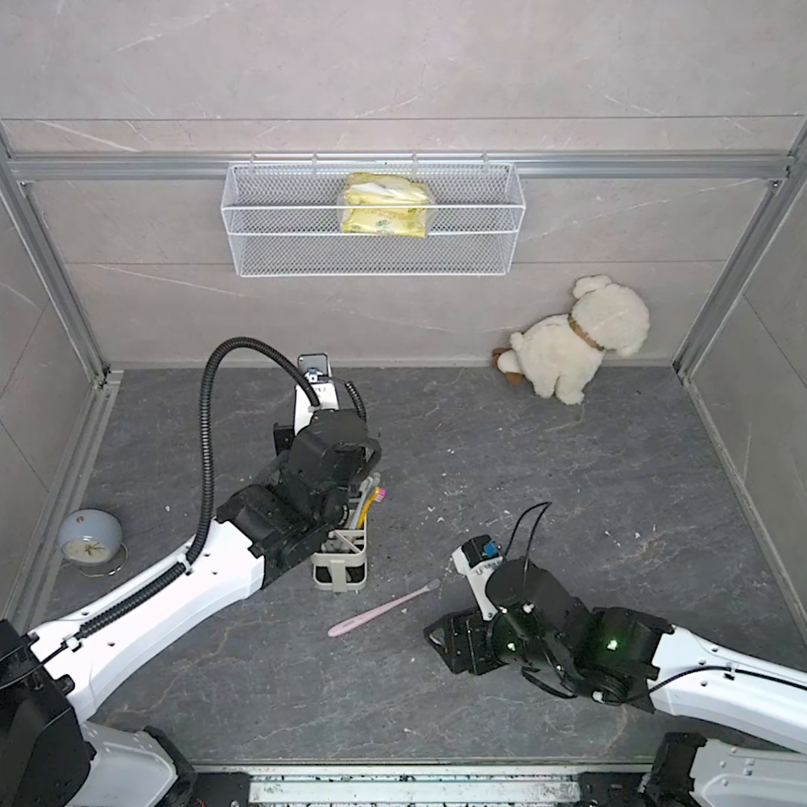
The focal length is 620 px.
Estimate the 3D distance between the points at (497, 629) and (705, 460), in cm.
63.9
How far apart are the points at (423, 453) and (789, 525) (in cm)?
60.4
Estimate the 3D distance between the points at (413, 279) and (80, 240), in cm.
58.2
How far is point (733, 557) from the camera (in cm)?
97.4
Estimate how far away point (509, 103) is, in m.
0.879
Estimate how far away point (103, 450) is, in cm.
111.4
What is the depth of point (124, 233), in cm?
104.5
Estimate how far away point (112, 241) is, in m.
1.053
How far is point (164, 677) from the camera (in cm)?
85.7
